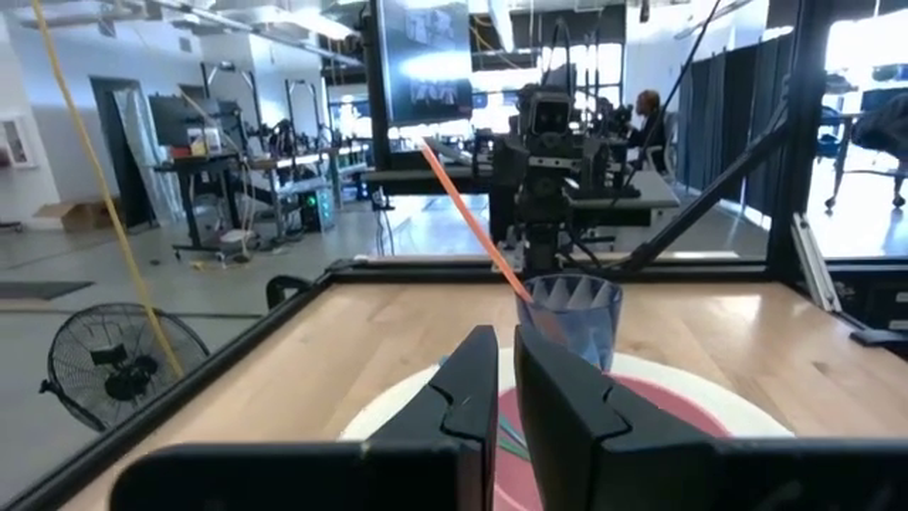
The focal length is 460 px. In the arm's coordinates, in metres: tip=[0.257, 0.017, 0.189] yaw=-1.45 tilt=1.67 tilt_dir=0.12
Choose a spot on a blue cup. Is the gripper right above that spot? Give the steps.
Blue cup: at (572, 312)
Going straight down, the gripper lands: below the picture
Offset right in the picture ≈ 0.072 m
Offset up in the picture ≈ 0.230 m
Picture right, in the arm's axes = (cos(yaw), sin(yaw)) = (cos(-1.45), sin(-1.45)) = (0.121, -0.993)
Picture up, in the arm's axes = (-sin(yaw), cos(yaw)) = (0.993, 0.121)
Move = offset right × picture right + offset up × picture up = 0.072 × (0.121, -0.993) + 0.230 × (0.993, 0.121) = (0.237, -0.044) m
Target = tip + move = (0.257, 0.017) + (0.237, -0.044) = (0.494, -0.027) m
Length of the move = √(0.237² + (-0.044)²) = 0.241 m
Lined up (within 0.02 m)? 0.241 ≥ 0.02, so no
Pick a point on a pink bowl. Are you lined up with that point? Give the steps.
Pink bowl: at (508, 491)
Going straight down, the gripper lands: below the picture
Offset right in the picture ≈ 0.009 m
Offset up in the picture ≈ 0.099 m
Picture right, in the arm's axes = (cos(yaw), sin(yaw)) = (cos(-1.45), sin(-1.45)) = (0.121, -0.993)
Picture up, in the arm's axes = (-sin(yaw), cos(yaw)) = (0.993, 0.121)
Move = offset right × picture right + offset up × picture up = 0.009 × (0.121, -0.993) + 0.099 × (0.993, 0.121) = (0.099, 0.003) m
Target = tip + move = (0.257, 0.017) + (0.099, 0.003) = (0.356, 0.020) m
Length of the move = √(0.099² + 0.003²) = 0.099 m
Lined up (within 0.02 m)? 0.099 ≥ 0.02, so no
